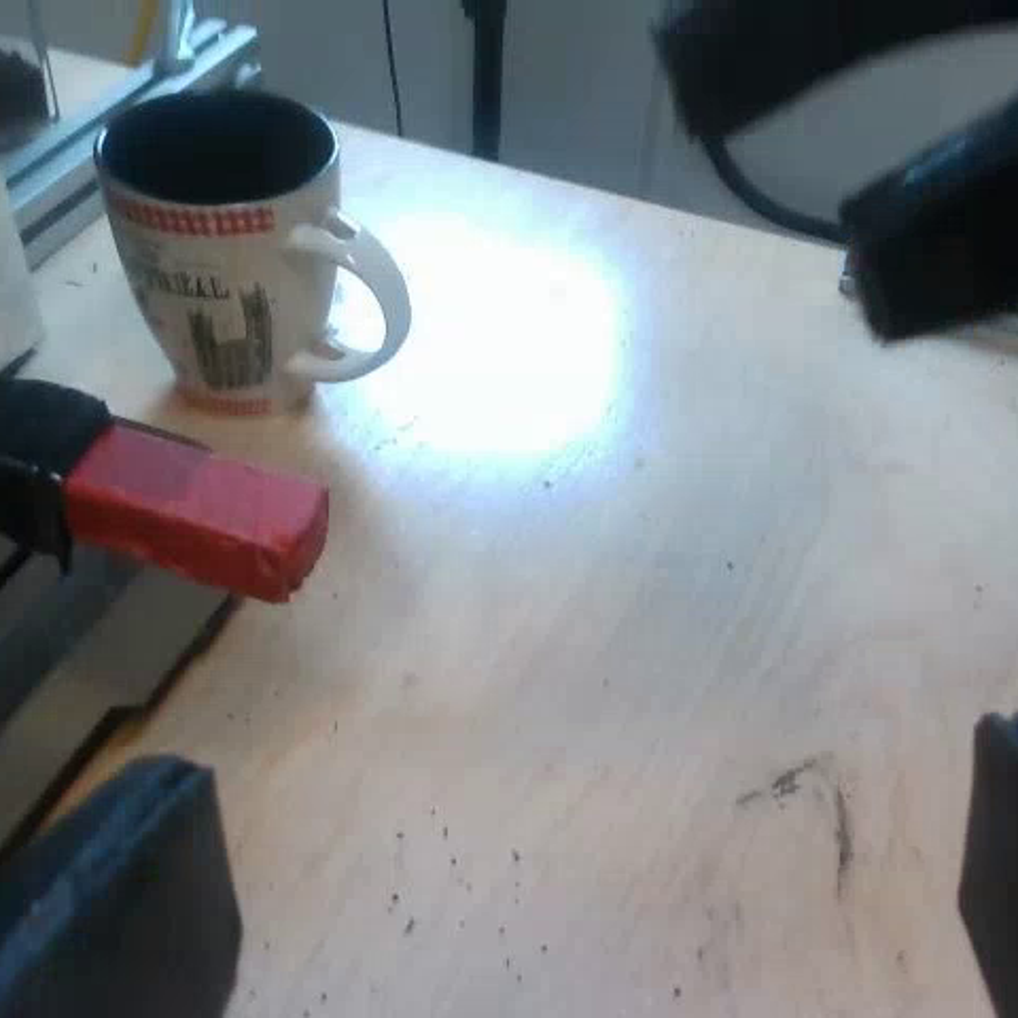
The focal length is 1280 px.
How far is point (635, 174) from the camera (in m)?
1.171
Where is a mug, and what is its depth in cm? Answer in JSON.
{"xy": [236, 244], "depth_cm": 42.6}
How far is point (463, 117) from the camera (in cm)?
114.9
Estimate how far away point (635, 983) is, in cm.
34.0
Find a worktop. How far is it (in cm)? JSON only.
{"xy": [703, 637], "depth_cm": 43.0}
